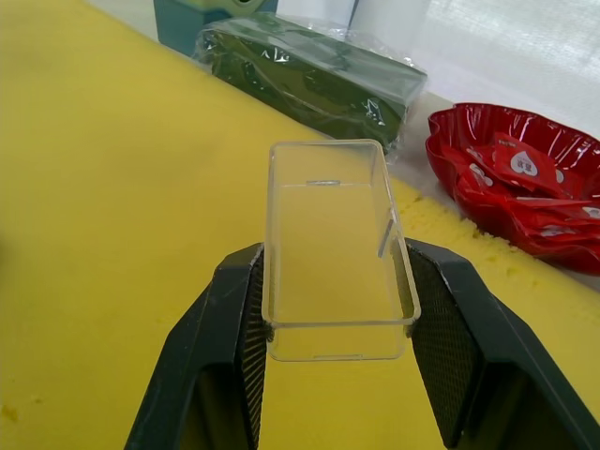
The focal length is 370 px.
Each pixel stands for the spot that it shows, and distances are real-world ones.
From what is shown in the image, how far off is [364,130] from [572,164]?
230 millimetres

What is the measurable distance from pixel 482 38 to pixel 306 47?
376 millimetres

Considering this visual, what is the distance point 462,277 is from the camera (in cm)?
7.1

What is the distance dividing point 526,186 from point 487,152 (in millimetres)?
75

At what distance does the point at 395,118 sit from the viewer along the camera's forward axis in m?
0.348

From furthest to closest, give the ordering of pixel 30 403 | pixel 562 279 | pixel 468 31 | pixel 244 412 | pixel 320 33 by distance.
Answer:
pixel 468 31 > pixel 320 33 > pixel 562 279 > pixel 30 403 > pixel 244 412

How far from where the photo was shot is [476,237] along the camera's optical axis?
0.940 feet

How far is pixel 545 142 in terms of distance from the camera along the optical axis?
40.3 centimetres

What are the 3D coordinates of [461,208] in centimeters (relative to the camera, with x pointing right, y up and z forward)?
(13.2, 0.9, 30.6)

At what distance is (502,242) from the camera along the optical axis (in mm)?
287

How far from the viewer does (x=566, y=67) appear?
551 millimetres

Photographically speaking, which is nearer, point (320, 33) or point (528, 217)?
point (528, 217)

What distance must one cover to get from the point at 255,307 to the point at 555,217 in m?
0.299

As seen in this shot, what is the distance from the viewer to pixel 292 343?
0.269 feet

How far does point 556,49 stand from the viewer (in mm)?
550

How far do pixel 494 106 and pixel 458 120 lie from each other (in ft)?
0.153

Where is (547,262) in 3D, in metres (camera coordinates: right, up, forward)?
(0.189, -0.033, 0.283)

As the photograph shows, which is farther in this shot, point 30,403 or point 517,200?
point 517,200

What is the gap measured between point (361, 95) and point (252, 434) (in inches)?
12.82

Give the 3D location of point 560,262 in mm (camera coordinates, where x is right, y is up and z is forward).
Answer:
(198, -33, 282)

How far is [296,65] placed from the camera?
364mm

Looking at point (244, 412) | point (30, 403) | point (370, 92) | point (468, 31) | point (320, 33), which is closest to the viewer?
point (244, 412)

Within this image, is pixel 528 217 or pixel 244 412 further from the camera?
pixel 528 217
